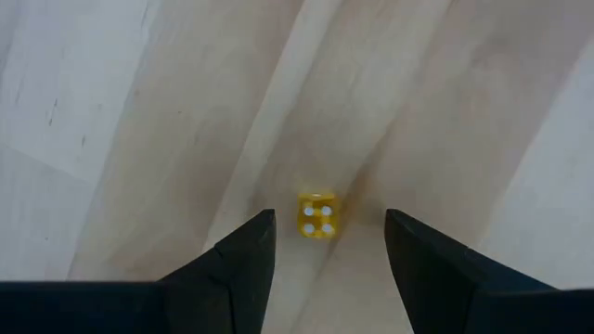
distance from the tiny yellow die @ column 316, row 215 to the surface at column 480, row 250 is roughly 6.3 cm
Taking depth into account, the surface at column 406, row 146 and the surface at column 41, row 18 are 14.0 cm apart.
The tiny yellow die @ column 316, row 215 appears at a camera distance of 10.9 cm.
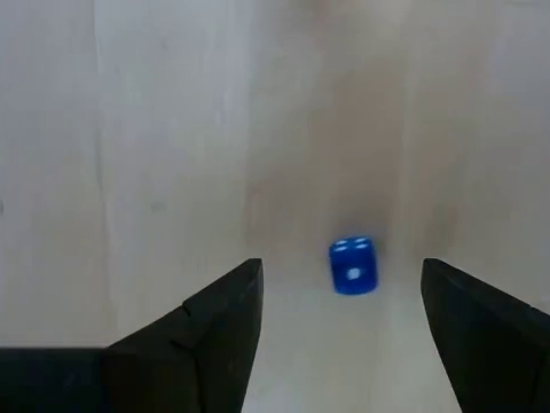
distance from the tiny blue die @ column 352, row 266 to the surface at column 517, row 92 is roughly 7.3 cm
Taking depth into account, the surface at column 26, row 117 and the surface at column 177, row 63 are 5.2 cm apart.
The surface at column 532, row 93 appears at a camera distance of 10.5 cm.
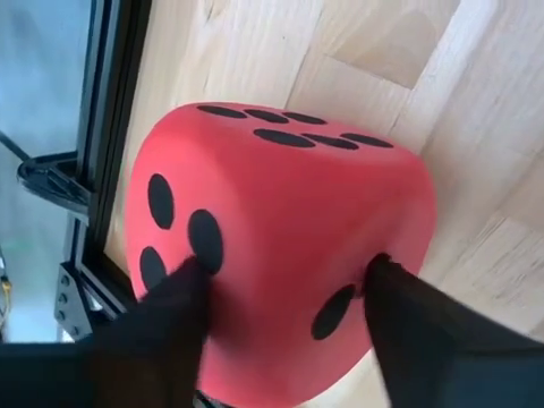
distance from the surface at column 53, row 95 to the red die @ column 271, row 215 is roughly 158.9 cm
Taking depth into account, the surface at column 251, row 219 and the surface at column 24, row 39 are 167.8 cm apart.
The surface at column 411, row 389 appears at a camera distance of 7.5 cm.
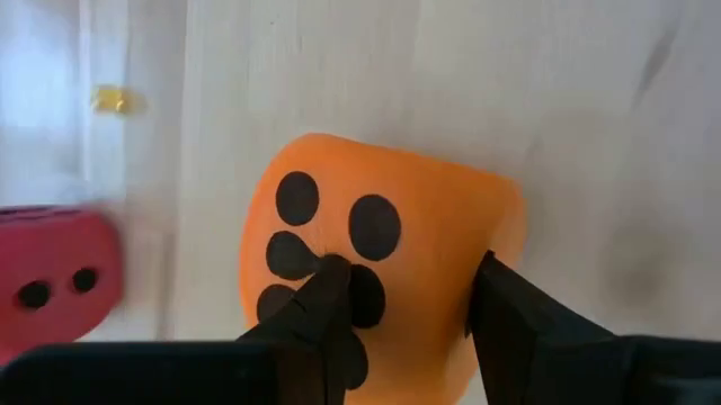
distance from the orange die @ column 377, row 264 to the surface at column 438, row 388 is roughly 3.7 cm
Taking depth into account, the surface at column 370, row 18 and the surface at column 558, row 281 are 16.1 cm apart.
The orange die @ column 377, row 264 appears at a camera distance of 9.6 cm.
